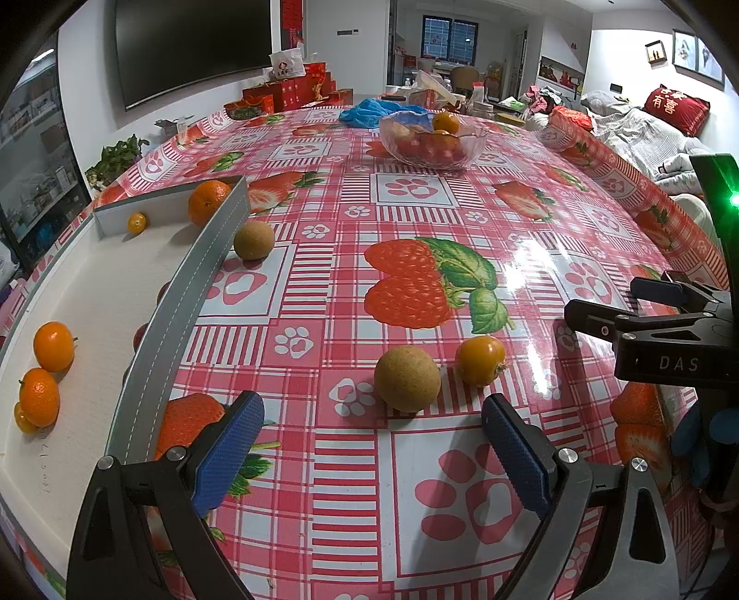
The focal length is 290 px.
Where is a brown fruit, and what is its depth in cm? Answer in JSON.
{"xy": [406, 378], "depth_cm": 10.4}
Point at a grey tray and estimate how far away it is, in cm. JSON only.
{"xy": [185, 295], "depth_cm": 13.0}
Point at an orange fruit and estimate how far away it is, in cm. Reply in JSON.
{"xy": [481, 354], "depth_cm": 11.3}
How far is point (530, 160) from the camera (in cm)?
35.7
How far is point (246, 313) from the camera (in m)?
0.149
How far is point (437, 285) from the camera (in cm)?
16.5
